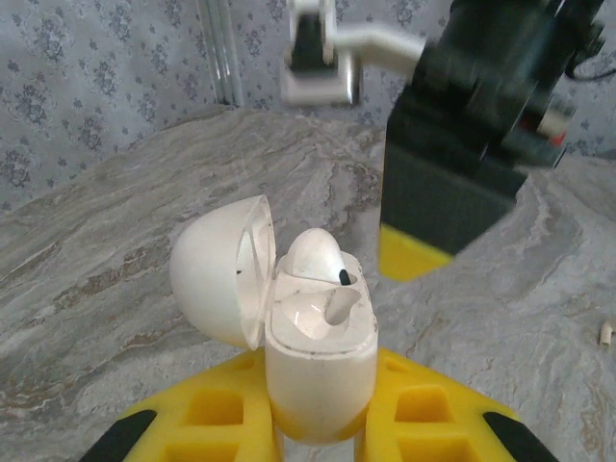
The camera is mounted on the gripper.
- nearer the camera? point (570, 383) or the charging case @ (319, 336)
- The charging case @ (319, 336) is closer to the camera.
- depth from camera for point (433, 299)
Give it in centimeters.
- I'd say 33 centimeters.
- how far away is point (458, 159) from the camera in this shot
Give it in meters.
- Roughly 0.16 meters.
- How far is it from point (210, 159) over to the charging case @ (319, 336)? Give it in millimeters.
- Somewhere around 527 millimeters.
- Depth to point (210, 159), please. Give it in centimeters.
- Roughly 56 centimeters from the viewpoint.
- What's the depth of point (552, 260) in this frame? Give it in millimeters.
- The camera is 359 millimeters from point (552, 260).
